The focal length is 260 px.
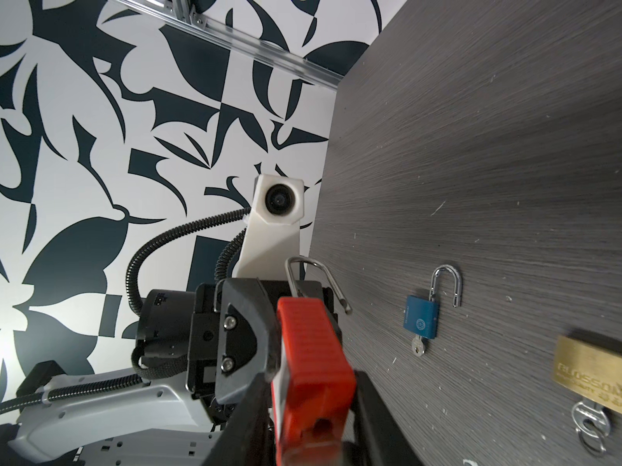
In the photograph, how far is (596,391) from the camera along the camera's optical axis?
142 millimetres

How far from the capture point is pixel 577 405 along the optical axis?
0.151 metres

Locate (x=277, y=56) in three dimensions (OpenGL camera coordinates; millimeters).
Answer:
(-88, 440, -700)

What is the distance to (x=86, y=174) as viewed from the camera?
60.0cm

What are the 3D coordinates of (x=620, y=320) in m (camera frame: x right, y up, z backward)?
(0.173, -0.046, -0.145)

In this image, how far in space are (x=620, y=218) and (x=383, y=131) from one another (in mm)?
322

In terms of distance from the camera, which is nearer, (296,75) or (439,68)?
(439,68)

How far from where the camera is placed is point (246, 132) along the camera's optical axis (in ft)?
2.320

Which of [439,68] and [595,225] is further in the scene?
[439,68]

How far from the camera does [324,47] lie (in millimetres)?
654

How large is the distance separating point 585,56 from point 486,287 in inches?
6.67

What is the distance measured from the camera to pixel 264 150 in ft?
2.374

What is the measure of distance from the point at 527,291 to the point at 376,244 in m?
0.215

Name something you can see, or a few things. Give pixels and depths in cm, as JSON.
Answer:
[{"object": "brass padlock", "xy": [596, 379], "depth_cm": 14.3}, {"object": "key", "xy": [418, 346], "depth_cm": 27.2}]

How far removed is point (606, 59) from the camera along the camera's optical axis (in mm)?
173

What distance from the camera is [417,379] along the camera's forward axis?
273mm

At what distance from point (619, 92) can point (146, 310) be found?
36.4 cm

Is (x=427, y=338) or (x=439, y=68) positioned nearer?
(x=427, y=338)
